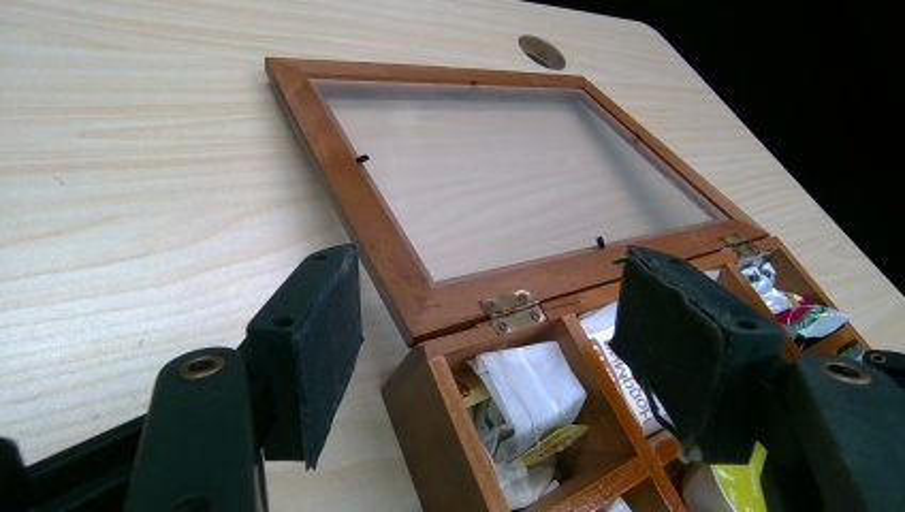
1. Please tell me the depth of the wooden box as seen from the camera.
29.8cm
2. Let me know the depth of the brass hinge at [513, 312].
17.8cm
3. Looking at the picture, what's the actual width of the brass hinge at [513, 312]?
1.4cm
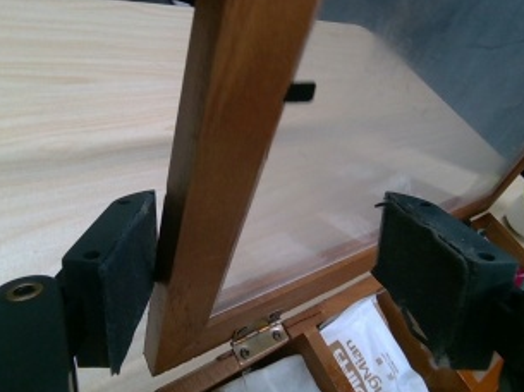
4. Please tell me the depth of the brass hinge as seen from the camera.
14.2cm
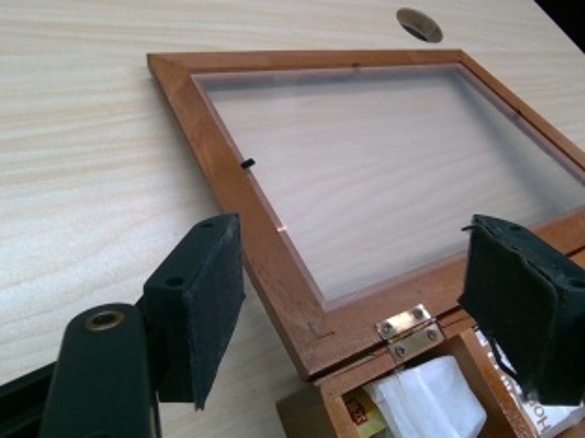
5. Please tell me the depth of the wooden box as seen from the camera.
26.4cm
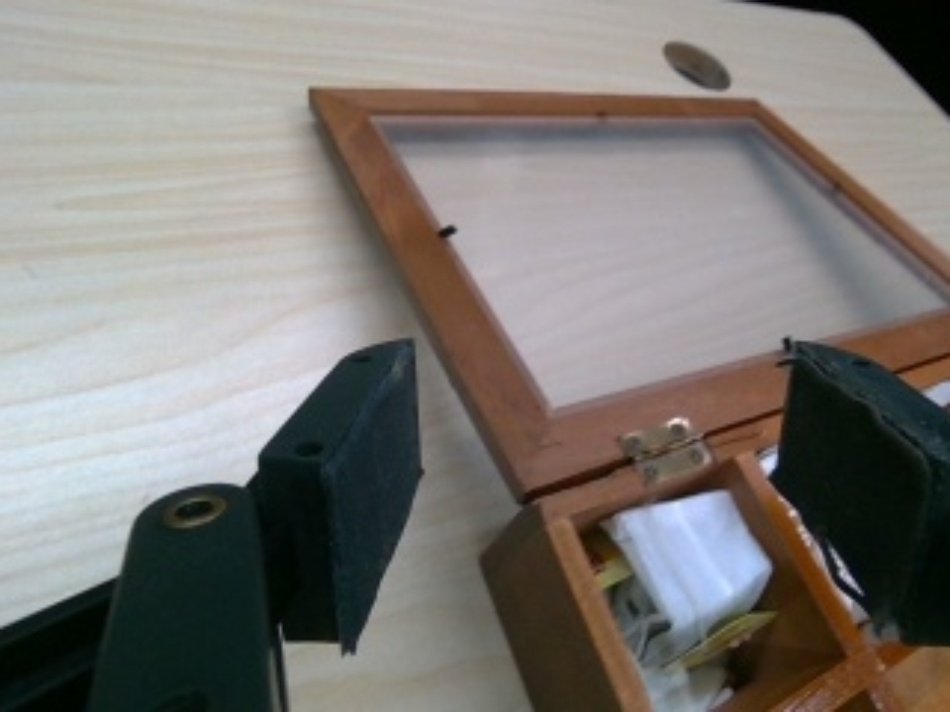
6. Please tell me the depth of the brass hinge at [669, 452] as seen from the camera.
17.3cm
